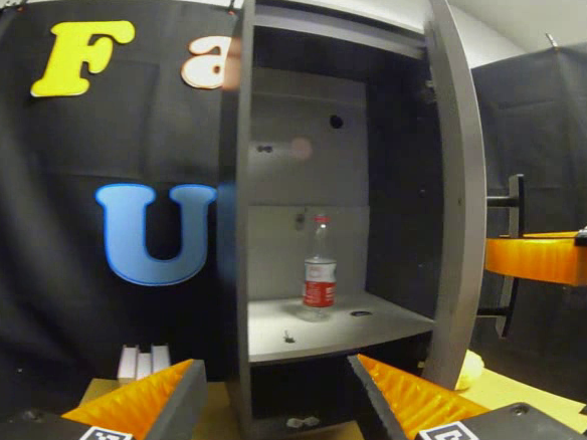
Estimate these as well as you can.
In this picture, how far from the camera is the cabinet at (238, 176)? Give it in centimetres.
Roughly 40 centimetres from the viewpoint.

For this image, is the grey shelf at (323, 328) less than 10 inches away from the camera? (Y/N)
N.

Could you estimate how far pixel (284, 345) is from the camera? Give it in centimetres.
47 centimetres from the camera.

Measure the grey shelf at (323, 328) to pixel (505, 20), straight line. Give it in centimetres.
219 centimetres or so.

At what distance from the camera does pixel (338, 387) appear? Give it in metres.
I'd say 0.64 metres.

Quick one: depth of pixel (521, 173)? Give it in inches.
The camera is 43 inches from pixel (521, 173).

